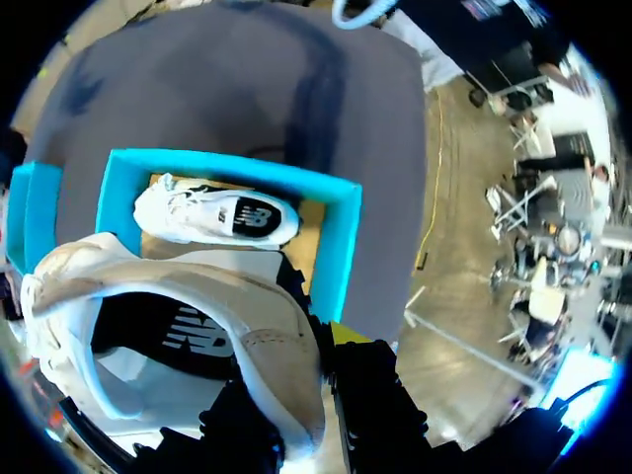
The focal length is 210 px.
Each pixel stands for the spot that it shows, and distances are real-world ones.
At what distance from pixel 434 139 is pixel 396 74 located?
4.173ft

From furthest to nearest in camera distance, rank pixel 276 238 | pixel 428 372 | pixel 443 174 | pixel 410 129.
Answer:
pixel 428 372 → pixel 443 174 → pixel 410 129 → pixel 276 238

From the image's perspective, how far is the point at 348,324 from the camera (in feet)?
1.382

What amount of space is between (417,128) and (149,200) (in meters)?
0.599

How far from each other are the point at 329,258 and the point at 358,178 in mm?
187

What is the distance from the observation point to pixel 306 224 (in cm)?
37.9

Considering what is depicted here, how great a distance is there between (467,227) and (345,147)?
1.718 m

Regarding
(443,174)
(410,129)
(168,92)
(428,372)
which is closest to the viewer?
(168,92)

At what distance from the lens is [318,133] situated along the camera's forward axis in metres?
0.379

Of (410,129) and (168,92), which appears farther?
(410,129)

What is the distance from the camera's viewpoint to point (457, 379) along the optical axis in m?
1.758

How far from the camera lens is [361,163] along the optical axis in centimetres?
40.3

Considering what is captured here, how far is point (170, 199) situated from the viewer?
0.245 meters

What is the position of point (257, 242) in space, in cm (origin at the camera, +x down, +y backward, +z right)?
(0.1, -27.0, -7.5)

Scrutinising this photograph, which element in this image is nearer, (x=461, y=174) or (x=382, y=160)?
(x=382, y=160)

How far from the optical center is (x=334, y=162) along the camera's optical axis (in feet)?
1.279

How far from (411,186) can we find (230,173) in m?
0.382

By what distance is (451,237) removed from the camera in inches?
57.32

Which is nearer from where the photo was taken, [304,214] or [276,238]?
[276,238]

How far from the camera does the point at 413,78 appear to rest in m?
0.424

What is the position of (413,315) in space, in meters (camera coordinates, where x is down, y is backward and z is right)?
(0.506, -1.257, 0.679)

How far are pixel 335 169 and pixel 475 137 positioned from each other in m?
2.215

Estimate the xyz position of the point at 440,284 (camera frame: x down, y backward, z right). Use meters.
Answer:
(0.355, -1.467, 1.041)
